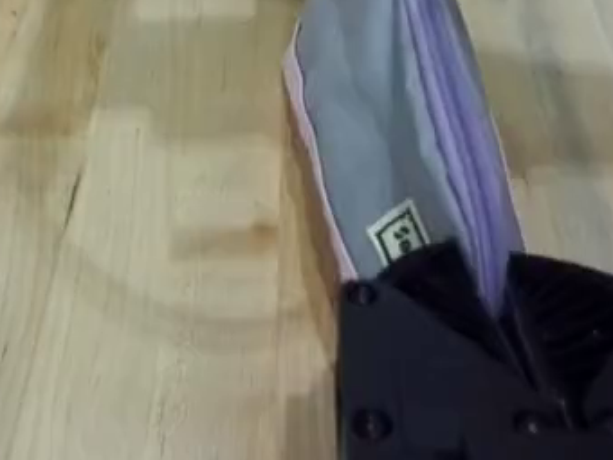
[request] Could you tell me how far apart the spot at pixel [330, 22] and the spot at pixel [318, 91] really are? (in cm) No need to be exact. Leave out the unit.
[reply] 3
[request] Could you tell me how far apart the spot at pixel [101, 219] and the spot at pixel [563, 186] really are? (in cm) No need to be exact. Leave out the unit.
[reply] 22
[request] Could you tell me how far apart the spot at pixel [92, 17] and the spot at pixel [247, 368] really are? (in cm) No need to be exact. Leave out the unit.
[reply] 21
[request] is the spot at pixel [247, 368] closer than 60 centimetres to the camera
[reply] yes
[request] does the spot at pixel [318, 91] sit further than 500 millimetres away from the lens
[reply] no
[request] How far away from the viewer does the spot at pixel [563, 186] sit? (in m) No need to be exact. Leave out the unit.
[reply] 0.32
